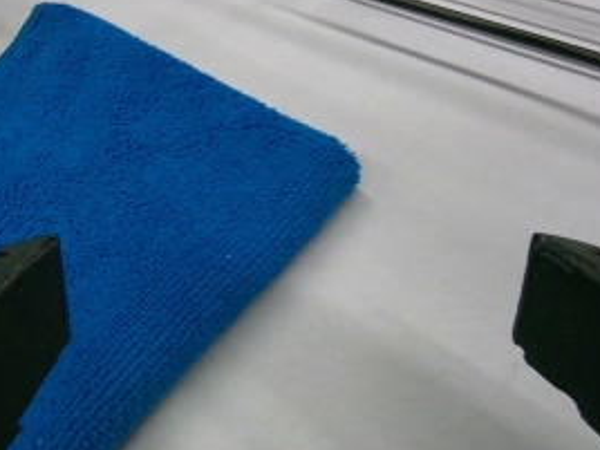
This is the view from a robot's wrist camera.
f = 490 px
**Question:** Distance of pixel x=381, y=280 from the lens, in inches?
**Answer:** Somewhere near 5.7 in.

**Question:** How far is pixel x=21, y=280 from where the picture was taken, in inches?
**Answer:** Roughly 2.7 in from the viewpoint.

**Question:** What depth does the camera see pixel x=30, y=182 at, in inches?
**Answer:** Somewhere near 6.2 in.

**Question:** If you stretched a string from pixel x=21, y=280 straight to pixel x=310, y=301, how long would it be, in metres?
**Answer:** Around 0.088 m.

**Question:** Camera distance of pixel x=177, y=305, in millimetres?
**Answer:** It's about 132 mm away.

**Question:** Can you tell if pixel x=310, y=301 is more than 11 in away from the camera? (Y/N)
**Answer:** N

